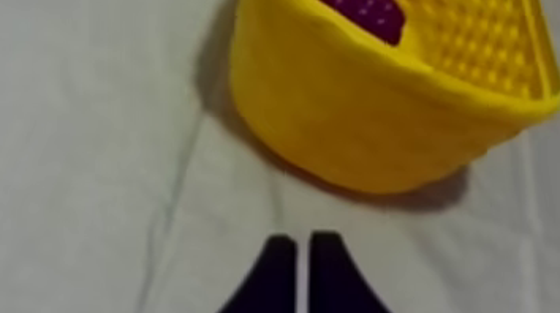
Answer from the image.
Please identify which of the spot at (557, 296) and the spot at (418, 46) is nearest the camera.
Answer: The nearer one is the spot at (557, 296).
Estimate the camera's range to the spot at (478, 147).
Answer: I'd estimate 28.6 centimetres.
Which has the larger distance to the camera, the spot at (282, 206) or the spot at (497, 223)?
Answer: I think the spot at (497, 223).
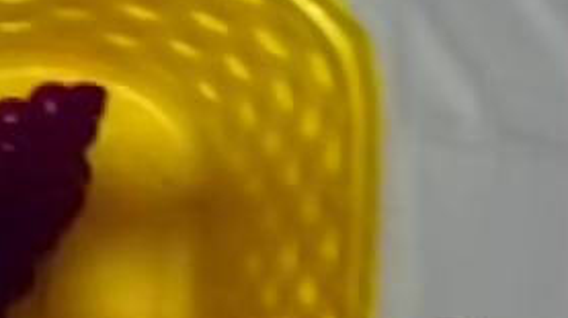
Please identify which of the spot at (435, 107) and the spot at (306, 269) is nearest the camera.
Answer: The nearer one is the spot at (306, 269).
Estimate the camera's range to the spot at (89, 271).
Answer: I'd estimate 29.2 centimetres.
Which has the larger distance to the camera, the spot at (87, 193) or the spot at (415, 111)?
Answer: I think the spot at (415, 111).
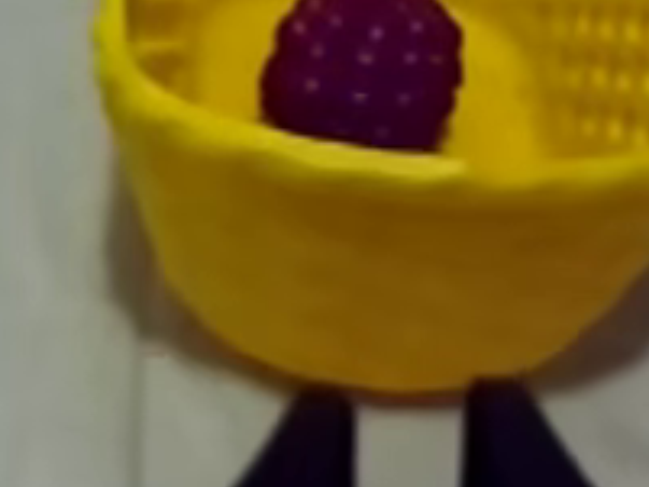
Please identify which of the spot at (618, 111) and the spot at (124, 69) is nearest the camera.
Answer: The nearer one is the spot at (124, 69).
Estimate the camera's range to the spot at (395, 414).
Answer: I'd estimate 35.4 centimetres.
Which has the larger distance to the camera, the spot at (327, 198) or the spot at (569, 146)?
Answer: I think the spot at (569, 146).
